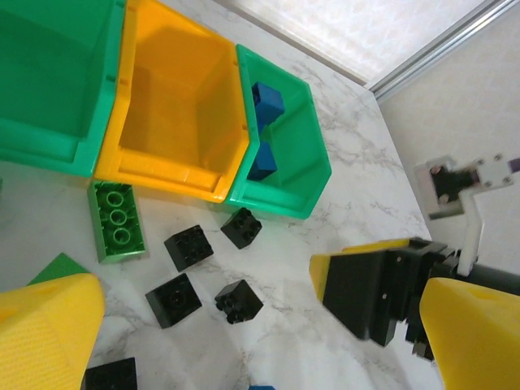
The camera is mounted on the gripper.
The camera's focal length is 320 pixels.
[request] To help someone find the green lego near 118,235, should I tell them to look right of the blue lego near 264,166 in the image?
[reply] No.
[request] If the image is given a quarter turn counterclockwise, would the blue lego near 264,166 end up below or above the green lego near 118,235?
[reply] Above.
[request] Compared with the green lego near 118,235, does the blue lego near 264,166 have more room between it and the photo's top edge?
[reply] No.
